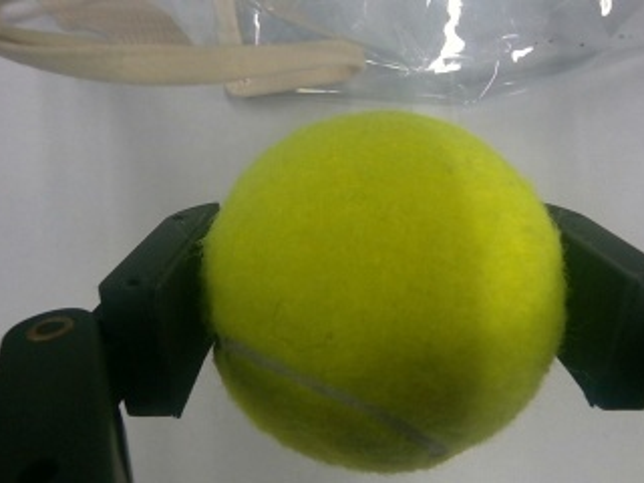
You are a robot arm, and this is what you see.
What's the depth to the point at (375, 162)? 8.0 centimetres
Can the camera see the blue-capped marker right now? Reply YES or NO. NO
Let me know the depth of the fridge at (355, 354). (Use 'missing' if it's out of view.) missing
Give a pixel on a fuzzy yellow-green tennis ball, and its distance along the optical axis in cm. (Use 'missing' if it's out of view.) (381, 292), 6.9 centimetres
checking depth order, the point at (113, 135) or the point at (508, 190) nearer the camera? the point at (508, 190)
